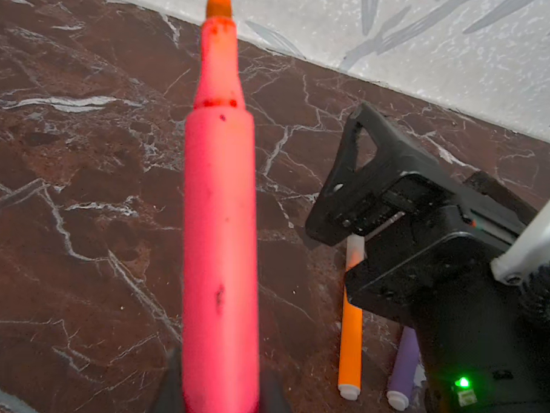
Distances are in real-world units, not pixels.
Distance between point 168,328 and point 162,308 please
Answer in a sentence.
The actual distance between point 168,328 and point 162,308 is close to 1.4cm.

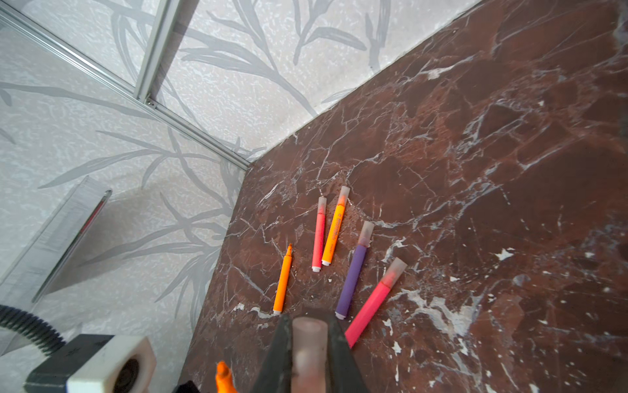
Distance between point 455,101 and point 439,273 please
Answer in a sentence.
The actual distance between point 455,101 and point 439,273 is close to 23.4cm.

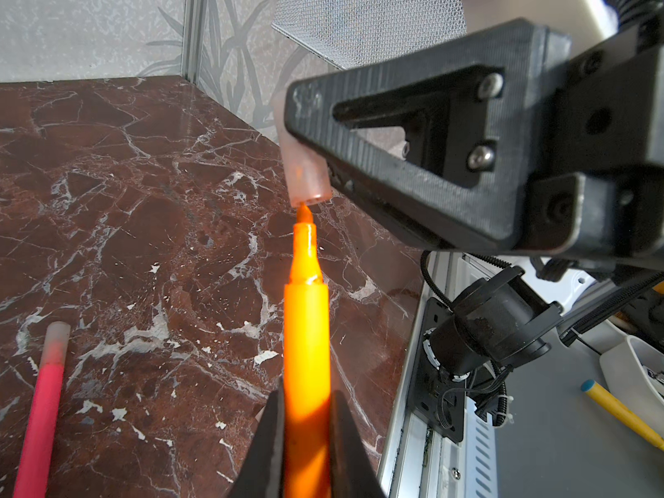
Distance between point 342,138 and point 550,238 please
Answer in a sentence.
The actual distance between point 342,138 and point 550,238 is close to 6.4cm.

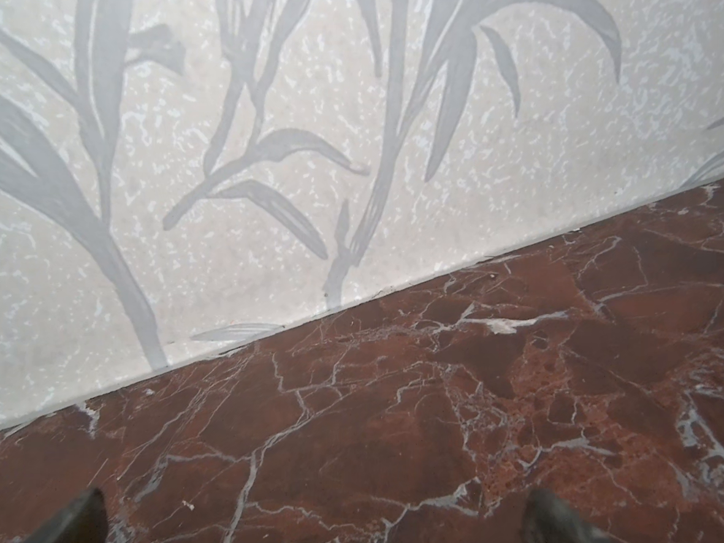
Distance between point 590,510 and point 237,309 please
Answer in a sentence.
The actual distance between point 590,510 and point 237,309 is close to 33.8cm.

